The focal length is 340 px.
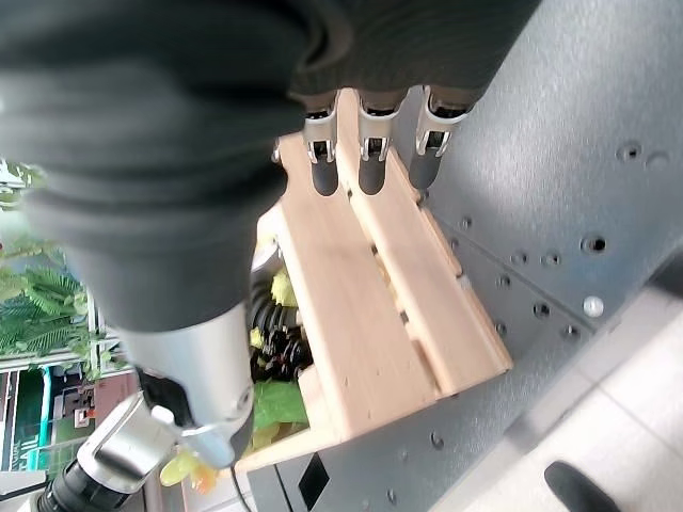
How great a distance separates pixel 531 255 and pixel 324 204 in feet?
0.447

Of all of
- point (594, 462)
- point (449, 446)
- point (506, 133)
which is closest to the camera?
point (506, 133)

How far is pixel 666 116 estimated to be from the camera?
16.3 cm

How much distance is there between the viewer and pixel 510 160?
23.0cm

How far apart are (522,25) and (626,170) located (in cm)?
15.9

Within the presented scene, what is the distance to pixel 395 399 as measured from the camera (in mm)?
160

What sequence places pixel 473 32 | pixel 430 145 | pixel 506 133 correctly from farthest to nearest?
pixel 506 133 → pixel 430 145 → pixel 473 32

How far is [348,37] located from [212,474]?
1.058 feet

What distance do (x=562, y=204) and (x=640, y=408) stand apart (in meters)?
0.576

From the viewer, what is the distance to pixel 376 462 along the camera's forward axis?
1.121ft

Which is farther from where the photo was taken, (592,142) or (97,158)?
(592,142)

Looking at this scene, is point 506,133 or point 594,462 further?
point 594,462

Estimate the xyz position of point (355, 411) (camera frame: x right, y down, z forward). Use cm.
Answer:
(1.2, 6.0, 14.6)

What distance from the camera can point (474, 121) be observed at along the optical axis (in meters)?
0.254

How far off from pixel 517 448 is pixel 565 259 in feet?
0.462

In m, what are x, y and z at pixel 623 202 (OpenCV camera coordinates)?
(0.156, -0.037, 0.178)

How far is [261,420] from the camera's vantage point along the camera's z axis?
304 mm

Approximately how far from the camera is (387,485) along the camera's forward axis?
326mm

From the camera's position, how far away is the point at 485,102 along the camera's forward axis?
247 mm

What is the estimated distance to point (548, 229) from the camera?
0.210m

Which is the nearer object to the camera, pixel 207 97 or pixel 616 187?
pixel 207 97

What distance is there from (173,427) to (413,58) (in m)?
0.100

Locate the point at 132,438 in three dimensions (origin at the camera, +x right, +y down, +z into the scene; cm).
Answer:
(-16.5, 14.2, 28.8)
